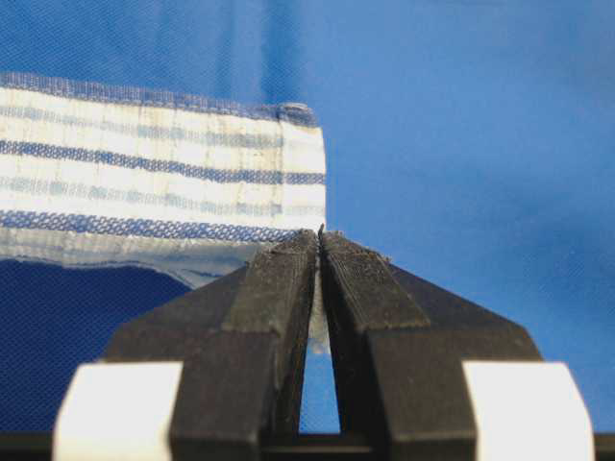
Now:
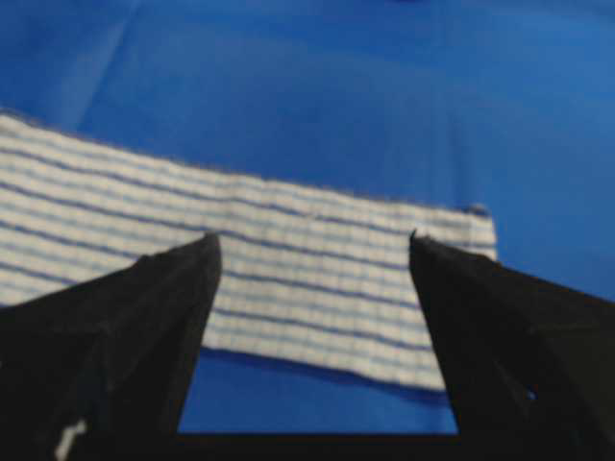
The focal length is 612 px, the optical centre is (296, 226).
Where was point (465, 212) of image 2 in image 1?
[276, 119]
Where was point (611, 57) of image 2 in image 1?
out of view
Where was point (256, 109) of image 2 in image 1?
out of view
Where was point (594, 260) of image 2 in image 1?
[484, 179]
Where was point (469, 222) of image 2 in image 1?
[282, 135]
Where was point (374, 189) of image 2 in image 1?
[121, 75]
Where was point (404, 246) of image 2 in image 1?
[165, 192]
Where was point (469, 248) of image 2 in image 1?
[279, 186]
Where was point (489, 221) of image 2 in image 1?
[317, 133]
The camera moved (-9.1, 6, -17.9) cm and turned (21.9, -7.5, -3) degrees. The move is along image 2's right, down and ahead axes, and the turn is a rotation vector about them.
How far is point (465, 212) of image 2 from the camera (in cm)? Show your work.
Same point in image 1: (276, 119)
Lens distortion: small
Corrected for the turn = (276, 119) rotated by (-21.9, 7.5, 3) degrees = (357, 357)
Shift in y = 357 - 212 = 145 px
Pixels from centre = 357 - 226 = 131 px
Depth = (focal length * move down - pixels from centre * move ahead) / shift = (612 * 6 - 131 * (-17.9)) / 145 = (3672 - (-2344.9)) / 145 = 6016.9 / 145 = 41.5 cm
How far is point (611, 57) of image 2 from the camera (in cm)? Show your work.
Same point in image 1: out of view, so can't triangulate
Depth by eye ≈ 58.2 cm
